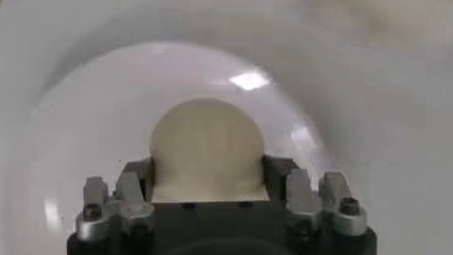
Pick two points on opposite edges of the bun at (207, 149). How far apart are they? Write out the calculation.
True size ~ 6.6 cm
Edge pixels: (149, 152), (263, 147)
Size in the image = sqrt((263 - 149)**2 + (152 - 147)**2) = 114 px
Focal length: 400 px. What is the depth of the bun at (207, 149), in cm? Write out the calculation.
Depth = focal length * true size / size in the image = 400 * 6.6 / 114 = 23.2 cm
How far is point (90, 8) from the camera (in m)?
0.390
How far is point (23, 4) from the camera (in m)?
0.385
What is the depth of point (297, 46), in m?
0.403
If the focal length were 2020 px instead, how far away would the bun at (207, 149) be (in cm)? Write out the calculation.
Depth = focal length * true size / size in the image = 2020 * 6.6 / 114 = 116.9 cm
